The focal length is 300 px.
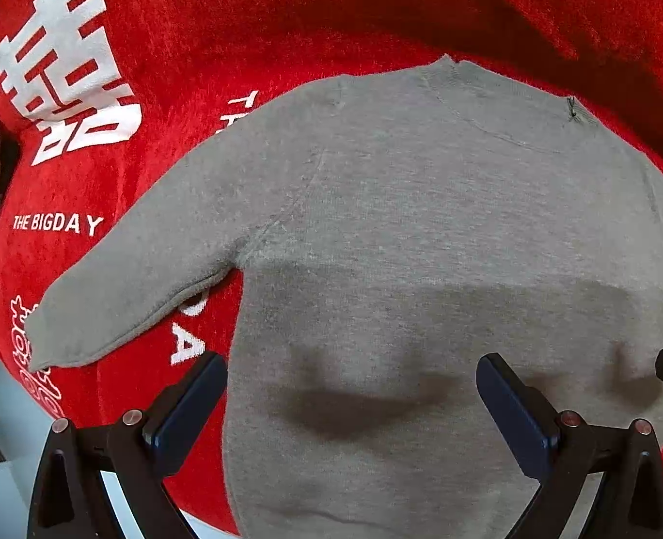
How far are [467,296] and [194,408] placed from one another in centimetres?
15.5

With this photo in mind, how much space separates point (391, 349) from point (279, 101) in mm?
210

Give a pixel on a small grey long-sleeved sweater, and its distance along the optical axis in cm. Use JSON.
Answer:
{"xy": [420, 228], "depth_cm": 18.1}

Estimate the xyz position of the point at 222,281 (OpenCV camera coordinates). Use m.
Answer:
(-0.077, 0.009, 0.204)

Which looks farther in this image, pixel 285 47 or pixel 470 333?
pixel 285 47

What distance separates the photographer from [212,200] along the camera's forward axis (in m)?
0.21

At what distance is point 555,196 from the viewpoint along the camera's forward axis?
0.17 meters

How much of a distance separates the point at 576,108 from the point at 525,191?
0.423ft

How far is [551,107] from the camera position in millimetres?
184

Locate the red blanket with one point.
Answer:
(299, 9)

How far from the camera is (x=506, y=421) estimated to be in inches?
3.13

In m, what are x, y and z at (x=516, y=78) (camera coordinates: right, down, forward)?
(0.170, -0.180, 0.198)

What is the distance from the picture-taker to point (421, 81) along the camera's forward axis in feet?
0.68

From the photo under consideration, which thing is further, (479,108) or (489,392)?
(479,108)

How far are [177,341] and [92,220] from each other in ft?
0.69

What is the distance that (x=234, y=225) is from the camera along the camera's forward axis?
0.652 ft

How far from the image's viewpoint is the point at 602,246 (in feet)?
0.52

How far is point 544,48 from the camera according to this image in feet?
0.49

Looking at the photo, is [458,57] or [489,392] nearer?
[489,392]
